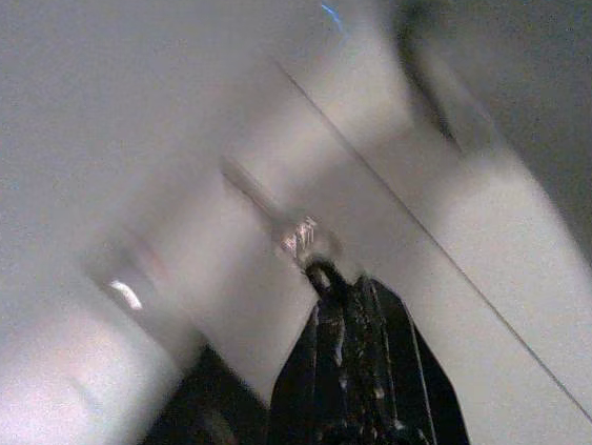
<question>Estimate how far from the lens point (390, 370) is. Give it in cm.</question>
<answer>About 7.8 cm from the camera.</answer>
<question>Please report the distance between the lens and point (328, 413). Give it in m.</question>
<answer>0.073 m.</answer>
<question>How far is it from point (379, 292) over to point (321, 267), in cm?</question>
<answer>Around 1.7 cm, point to point.</answer>
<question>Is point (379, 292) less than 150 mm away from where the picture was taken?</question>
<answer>Yep</answer>
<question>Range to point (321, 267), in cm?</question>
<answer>Maybe 10.7 cm.</answer>
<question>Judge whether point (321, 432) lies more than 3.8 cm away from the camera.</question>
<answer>Yep</answer>
